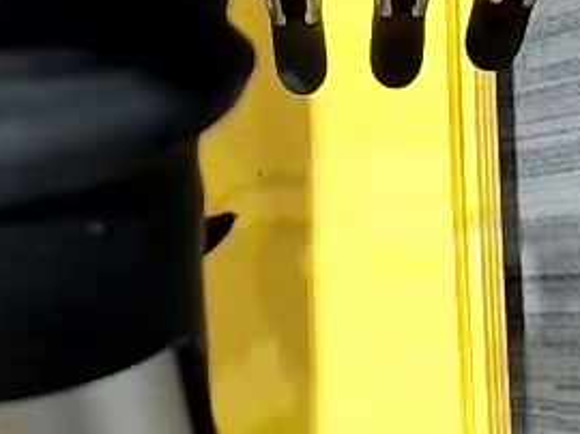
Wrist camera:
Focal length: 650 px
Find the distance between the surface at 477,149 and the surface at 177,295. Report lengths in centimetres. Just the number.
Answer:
41.8
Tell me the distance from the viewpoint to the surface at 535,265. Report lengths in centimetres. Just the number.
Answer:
61.2
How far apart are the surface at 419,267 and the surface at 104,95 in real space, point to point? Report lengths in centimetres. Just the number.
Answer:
42.9
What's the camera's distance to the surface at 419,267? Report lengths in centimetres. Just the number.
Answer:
46.7
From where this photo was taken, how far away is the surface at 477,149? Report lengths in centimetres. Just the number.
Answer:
45.5
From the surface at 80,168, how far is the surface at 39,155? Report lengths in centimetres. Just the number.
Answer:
0.3
